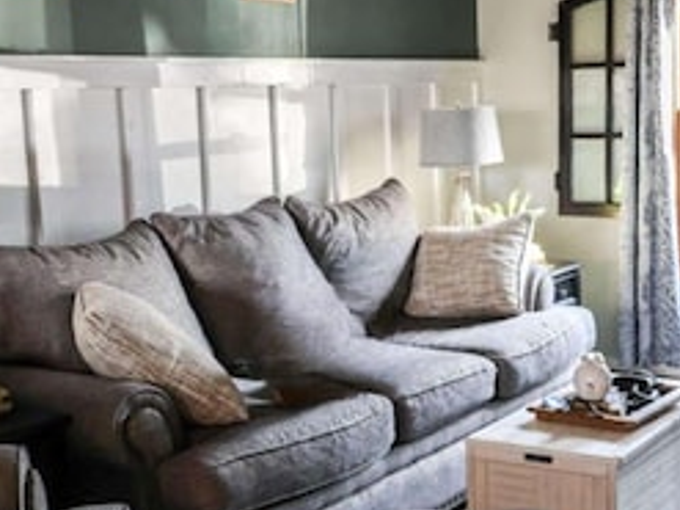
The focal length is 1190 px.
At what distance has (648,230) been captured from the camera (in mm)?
5429

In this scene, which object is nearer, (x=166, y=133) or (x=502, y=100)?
(x=166, y=133)

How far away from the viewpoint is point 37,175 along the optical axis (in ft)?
12.8

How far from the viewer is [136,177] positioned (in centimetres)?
424

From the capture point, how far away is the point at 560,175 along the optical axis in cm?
584

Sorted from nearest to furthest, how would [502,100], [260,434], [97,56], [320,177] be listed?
[260,434]
[97,56]
[320,177]
[502,100]

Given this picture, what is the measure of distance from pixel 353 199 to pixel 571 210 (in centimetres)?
146

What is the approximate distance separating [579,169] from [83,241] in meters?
2.70

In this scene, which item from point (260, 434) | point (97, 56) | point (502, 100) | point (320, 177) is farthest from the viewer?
point (502, 100)

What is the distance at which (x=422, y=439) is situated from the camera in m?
3.68

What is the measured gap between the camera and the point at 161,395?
3110 millimetres

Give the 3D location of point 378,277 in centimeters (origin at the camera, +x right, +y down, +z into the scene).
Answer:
(15, 8, 454)

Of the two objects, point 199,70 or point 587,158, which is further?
point 587,158

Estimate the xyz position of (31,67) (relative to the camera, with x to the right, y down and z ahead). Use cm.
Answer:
(-98, -60, 384)

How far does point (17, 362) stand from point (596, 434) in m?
1.61

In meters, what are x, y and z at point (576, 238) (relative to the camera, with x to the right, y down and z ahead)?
(1.17, -0.08, 5.84)

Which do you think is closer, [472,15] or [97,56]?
[97,56]

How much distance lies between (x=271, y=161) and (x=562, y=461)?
2.16 m

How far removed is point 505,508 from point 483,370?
83 cm

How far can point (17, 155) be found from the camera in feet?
12.6

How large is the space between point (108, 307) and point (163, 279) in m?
0.50

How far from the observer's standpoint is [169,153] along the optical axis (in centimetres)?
437

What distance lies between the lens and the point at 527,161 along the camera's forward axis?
5944mm
